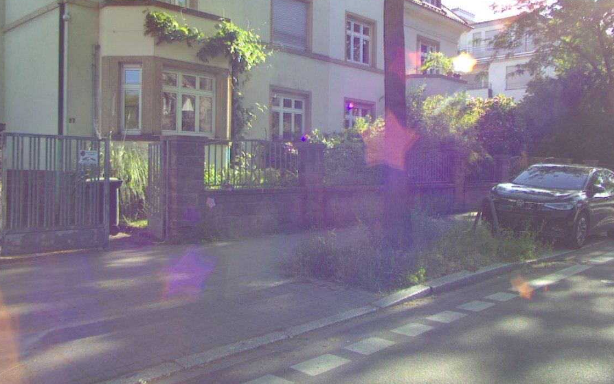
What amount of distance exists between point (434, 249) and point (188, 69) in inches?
331

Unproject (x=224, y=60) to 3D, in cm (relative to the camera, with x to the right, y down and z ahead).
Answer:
(-227, -343, 1453)

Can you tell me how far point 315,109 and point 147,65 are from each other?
7793mm

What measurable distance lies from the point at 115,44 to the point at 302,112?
801 centimetres

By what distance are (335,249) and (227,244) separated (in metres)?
2.09

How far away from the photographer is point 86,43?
1277 cm

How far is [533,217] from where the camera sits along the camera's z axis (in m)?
11.3

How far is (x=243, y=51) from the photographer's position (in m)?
15.0

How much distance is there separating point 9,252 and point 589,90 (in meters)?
28.0

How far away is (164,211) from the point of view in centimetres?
915

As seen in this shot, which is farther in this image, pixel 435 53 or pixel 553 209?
pixel 435 53

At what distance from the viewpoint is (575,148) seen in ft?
90.8

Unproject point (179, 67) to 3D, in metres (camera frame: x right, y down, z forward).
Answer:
(-3.27, -3.07, 13.56)

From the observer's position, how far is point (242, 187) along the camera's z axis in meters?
10.1

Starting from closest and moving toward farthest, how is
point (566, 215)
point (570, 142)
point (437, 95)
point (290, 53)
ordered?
point (566, 215) → point (290, 53) → point (437, 95) → point (570, 142)

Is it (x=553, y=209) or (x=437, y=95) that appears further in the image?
(x=437, y=95)

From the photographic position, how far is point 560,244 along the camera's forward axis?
1142 centimetres

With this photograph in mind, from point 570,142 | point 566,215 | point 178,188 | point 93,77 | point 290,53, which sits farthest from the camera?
point 570,142

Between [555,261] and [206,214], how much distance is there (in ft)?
19.4

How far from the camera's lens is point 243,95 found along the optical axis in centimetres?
1643

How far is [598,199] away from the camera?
11712 millimetres

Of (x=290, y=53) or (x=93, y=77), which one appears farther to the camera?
(x=290, y=53)

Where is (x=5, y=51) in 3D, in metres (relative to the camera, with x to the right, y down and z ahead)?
(-8.88, -3.98, 15.07)
